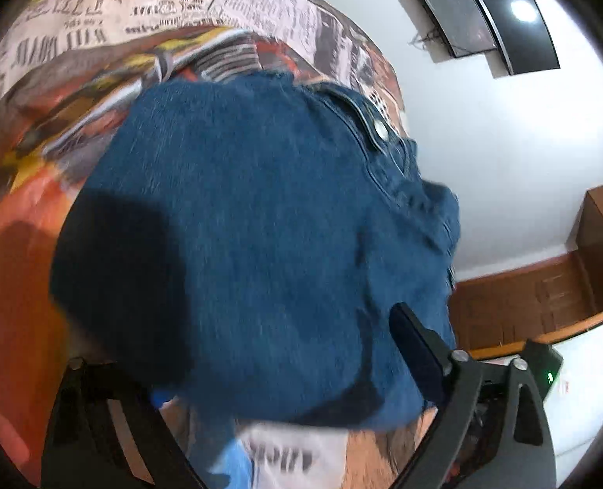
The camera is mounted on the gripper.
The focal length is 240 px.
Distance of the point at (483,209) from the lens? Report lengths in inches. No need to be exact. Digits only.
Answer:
57
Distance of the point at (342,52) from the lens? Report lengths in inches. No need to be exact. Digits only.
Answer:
13
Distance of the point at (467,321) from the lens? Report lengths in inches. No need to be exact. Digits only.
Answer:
65
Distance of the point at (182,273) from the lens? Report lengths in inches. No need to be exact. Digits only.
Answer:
3
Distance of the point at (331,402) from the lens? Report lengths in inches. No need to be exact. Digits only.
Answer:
4
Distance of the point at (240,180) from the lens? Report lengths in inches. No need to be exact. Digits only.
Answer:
4
